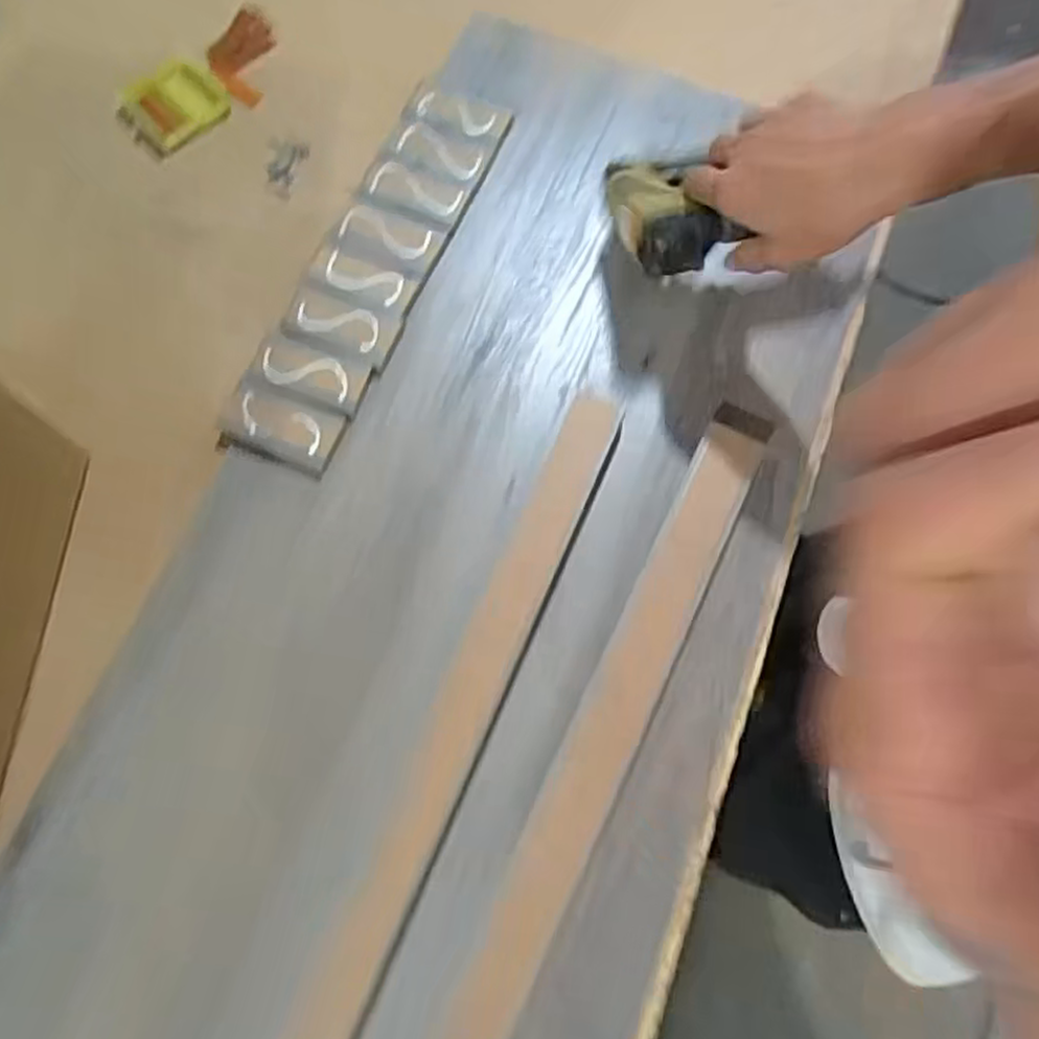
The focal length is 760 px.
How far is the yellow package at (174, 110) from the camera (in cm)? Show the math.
Edge pixels: (131, 133), (217, 77)
Real size ≈ 8.1 cm
Apparent size = sqrt((217 - 131)^2 + (133 - 77)^2) = 103 px
Depth = focal length * real size / apparent size = 760 * 8.1 / 103 = 59.8 cm
